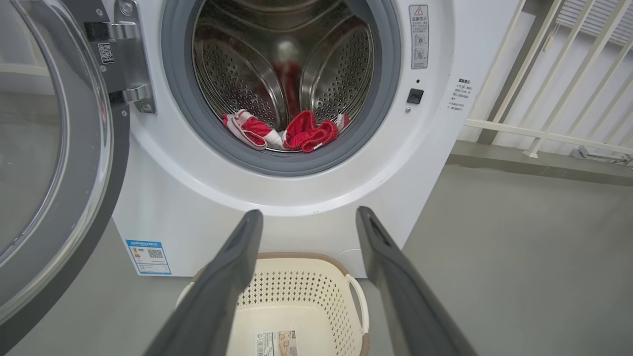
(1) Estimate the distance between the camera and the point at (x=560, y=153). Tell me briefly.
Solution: Estimated at 140.6 centimetres.
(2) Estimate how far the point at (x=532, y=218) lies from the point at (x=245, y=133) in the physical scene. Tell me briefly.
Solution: About 113.9 centimetres, straight-line.
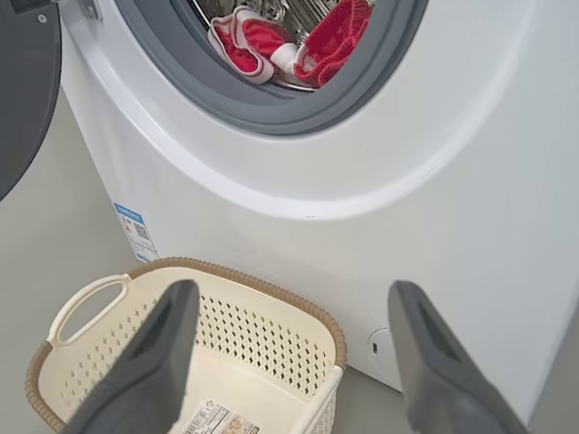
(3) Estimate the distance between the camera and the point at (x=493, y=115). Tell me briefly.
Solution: Estimated at 28.1 centimetres.
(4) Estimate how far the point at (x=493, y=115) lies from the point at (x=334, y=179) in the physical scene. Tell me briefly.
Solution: About 15.4 centimetres, straight-line.
